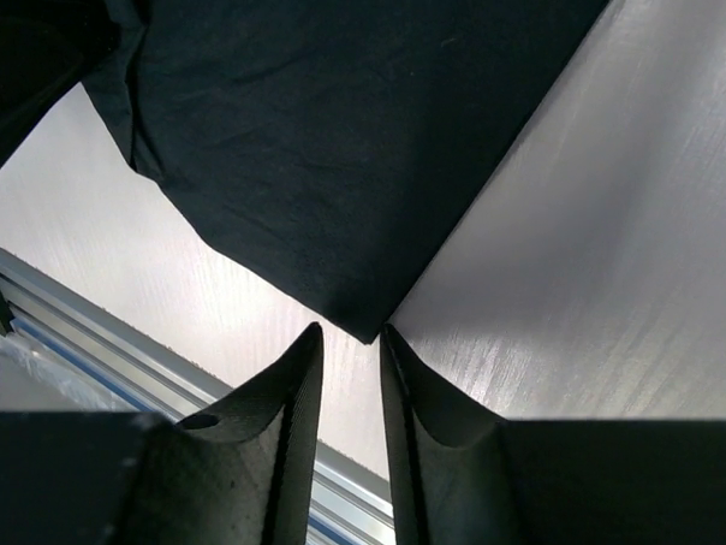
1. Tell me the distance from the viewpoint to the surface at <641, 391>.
about 11.8 centimeters
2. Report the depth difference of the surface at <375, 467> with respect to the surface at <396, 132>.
about 8.9 centimeters
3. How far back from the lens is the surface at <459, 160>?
about 11.1 centimeters
